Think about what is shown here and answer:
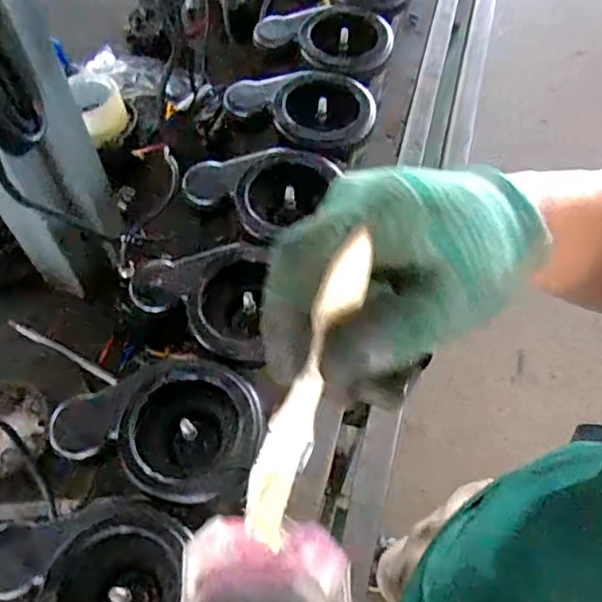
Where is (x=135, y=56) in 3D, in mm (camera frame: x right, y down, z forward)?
(-249, -369, 855)

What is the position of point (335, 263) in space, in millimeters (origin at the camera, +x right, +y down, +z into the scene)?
(13, -13, 207)

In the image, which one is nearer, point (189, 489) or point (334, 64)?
point (189, 489)

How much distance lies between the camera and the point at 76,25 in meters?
0.828

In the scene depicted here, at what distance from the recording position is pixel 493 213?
0.232m

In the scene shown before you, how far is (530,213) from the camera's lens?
246 millimetres

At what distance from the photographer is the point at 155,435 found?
454 millimetres

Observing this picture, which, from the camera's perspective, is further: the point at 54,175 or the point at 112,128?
the point at 112,128

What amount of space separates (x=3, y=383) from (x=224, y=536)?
0.428 meters

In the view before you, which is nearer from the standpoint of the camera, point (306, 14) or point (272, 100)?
point (272, 100)

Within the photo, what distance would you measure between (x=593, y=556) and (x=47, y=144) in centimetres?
54.4

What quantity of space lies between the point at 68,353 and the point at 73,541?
287 mm

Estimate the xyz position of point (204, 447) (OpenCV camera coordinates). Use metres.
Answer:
(-0.078, 0.118, 0.457)

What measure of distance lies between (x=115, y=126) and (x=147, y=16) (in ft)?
0.619

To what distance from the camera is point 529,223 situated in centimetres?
24.3

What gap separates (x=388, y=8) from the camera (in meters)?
0.744

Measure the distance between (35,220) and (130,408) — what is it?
0.826 ft

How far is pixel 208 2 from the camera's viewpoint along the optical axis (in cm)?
91.3

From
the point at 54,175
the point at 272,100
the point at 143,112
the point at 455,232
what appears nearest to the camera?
the point at 455,232

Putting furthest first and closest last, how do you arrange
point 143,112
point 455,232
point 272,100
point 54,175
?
point 143,112 → point 272,100 → point 54,175 → point 455,232

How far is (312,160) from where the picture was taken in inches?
23.14

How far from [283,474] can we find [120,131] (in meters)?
0.639

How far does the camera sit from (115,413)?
0.466 m
